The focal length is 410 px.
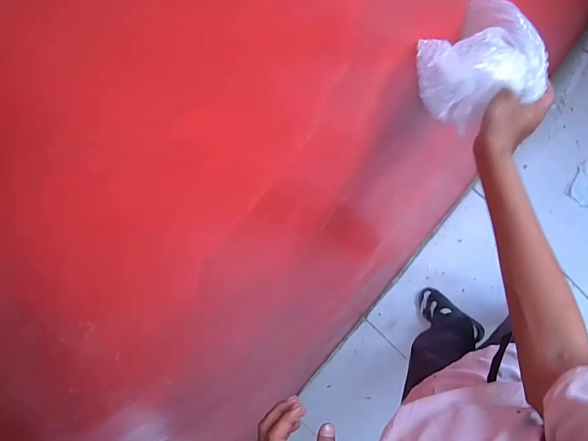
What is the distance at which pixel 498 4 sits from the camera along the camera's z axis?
1.234 ft

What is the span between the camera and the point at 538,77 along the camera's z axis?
372 millimetres

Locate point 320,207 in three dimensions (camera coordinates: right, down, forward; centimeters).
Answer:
(3.4, -1.7, 52.7)

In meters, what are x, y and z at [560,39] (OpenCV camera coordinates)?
(0.651, -0.502, 0.806)

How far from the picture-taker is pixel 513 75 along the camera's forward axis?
366 millimetres

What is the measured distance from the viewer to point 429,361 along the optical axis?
2.308 ft

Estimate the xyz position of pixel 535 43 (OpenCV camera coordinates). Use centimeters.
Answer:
(25.9, -21.2, 36.8)

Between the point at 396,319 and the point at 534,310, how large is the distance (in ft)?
3.536

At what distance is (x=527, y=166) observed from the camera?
1060 mm

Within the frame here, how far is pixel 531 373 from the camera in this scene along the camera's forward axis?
0.996ft

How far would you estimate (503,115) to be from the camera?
14.99 inches

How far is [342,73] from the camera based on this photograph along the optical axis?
0.371 m

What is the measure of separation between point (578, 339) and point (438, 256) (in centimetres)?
97.7

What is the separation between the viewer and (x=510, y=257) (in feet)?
1.163
